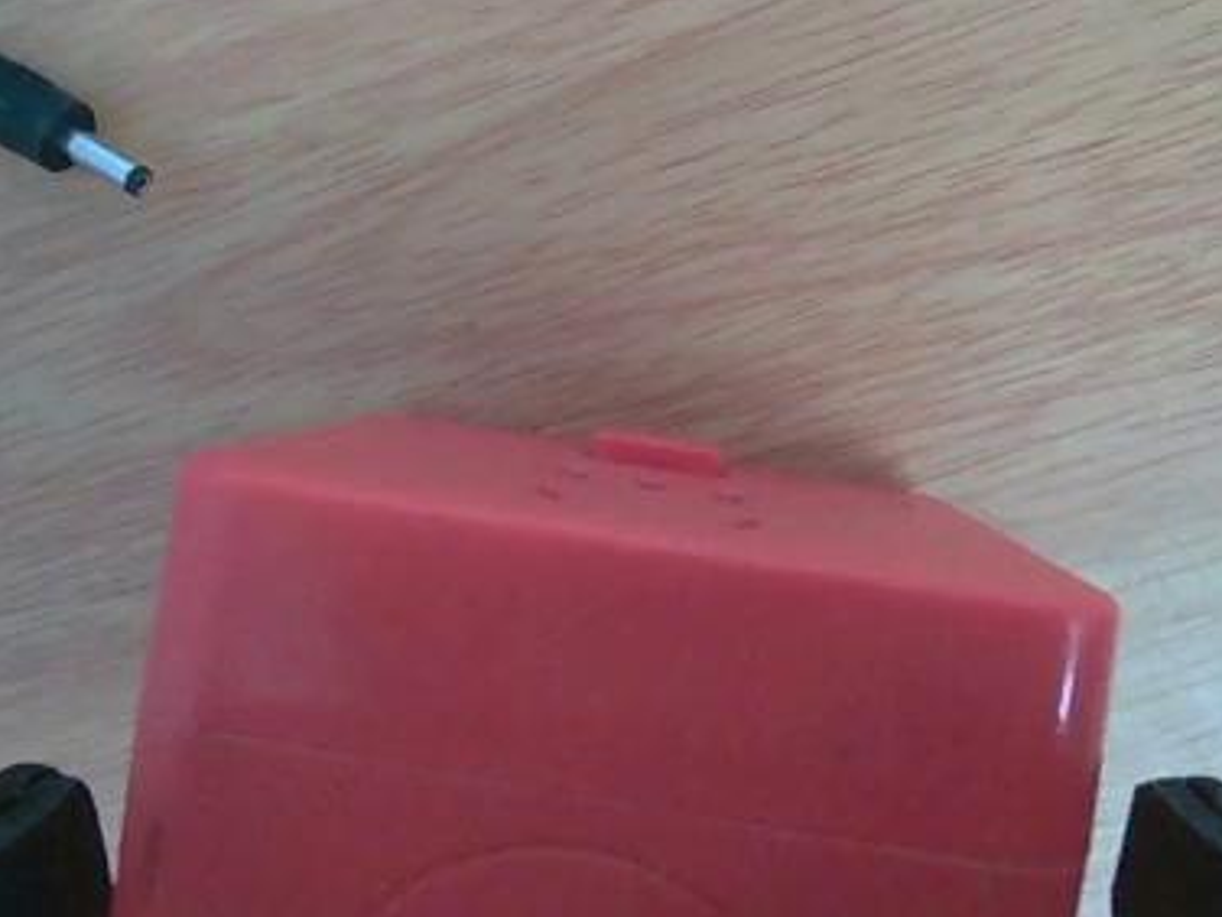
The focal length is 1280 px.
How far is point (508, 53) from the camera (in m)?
0.133
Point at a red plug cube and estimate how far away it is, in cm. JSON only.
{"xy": [615, 694], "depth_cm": 7.3}
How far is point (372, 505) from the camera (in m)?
0.074
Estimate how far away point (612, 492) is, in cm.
9.2
